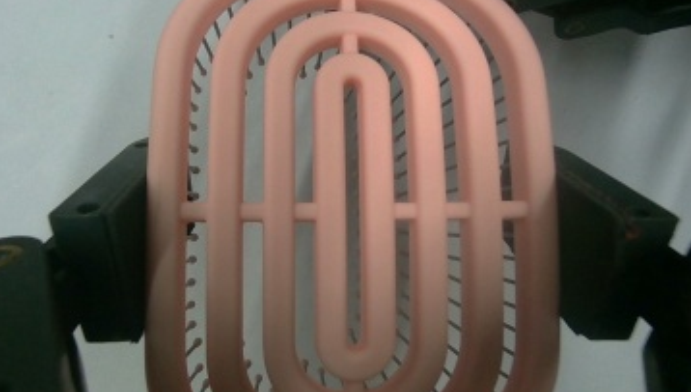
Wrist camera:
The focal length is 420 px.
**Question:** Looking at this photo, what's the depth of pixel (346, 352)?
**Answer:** It's about 7.1 centimetres away.

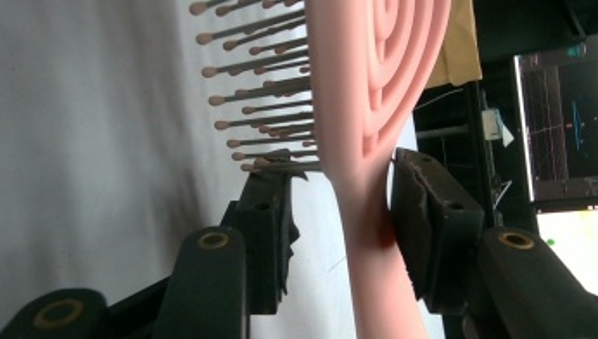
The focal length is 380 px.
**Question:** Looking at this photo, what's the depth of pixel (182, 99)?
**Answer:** It's about 10.7 centimetres away.

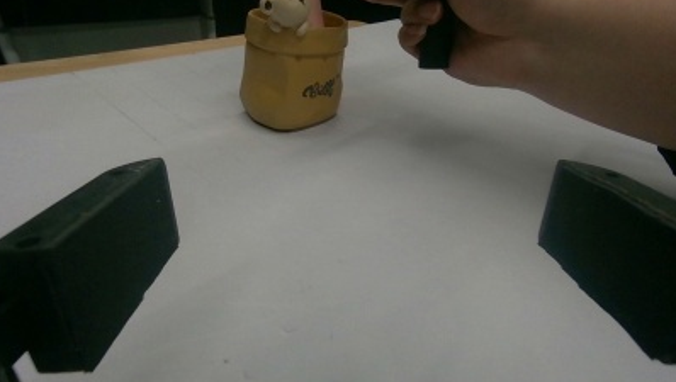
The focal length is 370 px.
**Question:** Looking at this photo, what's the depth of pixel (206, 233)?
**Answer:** It's about 19.6 centimetres away.

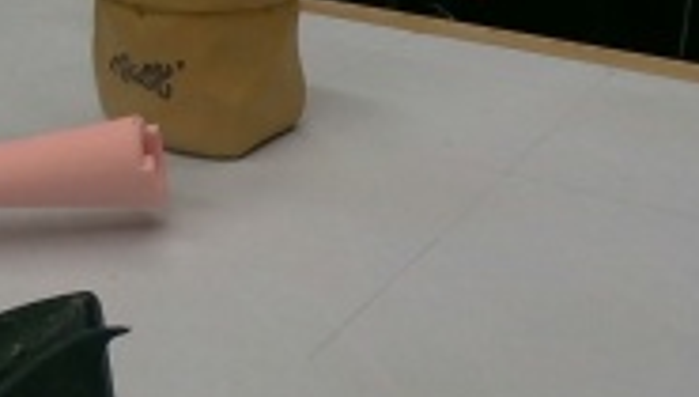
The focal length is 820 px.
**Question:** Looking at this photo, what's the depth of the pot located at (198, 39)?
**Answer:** It's about 31.7 centimetres away.

